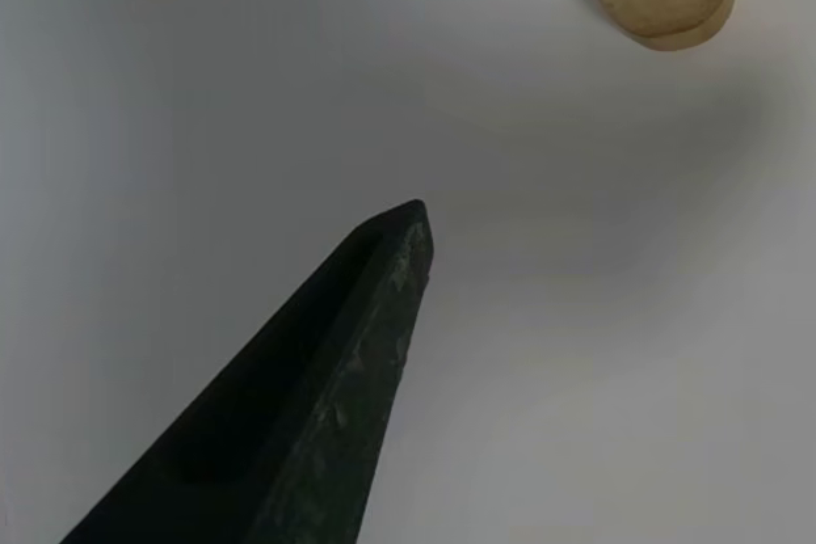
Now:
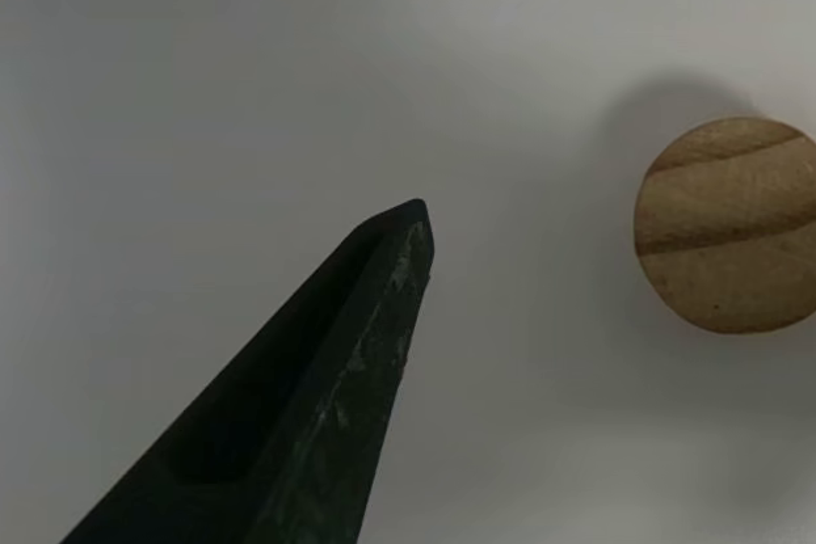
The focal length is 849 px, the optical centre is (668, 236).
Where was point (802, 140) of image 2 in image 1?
out of view
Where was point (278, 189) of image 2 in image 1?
out of view
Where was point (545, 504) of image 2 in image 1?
[544, 200]
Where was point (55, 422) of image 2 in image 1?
[206, 169]
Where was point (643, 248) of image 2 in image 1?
out of view
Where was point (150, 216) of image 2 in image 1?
[271, 18]
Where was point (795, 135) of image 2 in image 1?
out of view
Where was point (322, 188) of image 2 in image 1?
out of view
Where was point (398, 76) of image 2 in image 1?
out of view
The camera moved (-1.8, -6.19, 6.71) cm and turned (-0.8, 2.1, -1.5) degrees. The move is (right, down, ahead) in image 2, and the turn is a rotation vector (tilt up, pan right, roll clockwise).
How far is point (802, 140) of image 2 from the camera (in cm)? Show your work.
Same point in image 1: out of view, so can't triangulate
Estimated depth: about 12.3 cm
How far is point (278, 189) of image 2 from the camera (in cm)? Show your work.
Same point in image 1: out of view, so can't triangulate
Estimated depth: about 15.5 cm
